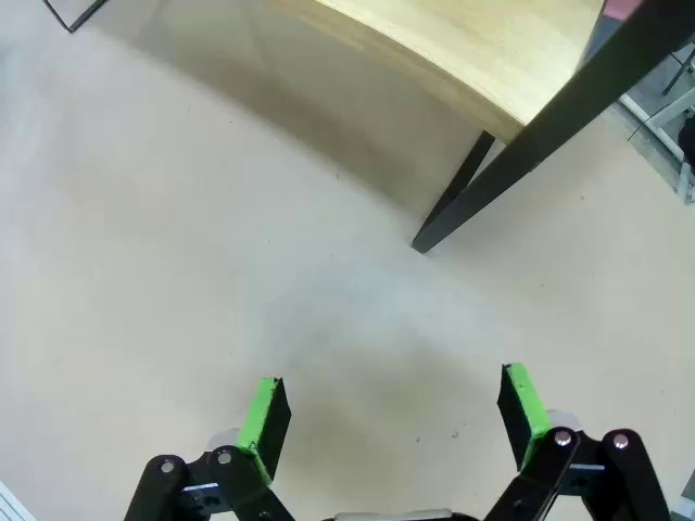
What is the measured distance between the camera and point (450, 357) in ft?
0.724

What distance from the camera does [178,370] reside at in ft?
0.722

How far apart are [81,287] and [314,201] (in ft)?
0.547

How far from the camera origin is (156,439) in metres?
0.214

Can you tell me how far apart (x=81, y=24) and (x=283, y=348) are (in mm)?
351

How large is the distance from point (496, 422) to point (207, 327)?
0.600 feet

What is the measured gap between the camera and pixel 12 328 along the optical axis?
22.4 cm

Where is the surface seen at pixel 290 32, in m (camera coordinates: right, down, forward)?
(-0.035, -0.174, 0.252)

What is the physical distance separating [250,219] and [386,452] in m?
0.160

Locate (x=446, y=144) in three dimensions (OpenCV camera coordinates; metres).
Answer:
(0.069, -0.080, 0.238)

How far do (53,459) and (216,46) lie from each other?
32.9 centimetres

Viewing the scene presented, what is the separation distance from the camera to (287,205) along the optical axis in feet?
0.766

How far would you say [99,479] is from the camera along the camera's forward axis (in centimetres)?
20.9

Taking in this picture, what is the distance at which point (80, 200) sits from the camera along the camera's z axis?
0.775 ft

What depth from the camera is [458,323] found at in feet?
0.732

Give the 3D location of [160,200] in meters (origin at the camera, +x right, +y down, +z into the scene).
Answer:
(-0.115, -0.045, 0.235)

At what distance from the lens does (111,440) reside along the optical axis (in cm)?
21.3

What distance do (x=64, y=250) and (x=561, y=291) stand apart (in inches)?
13.24
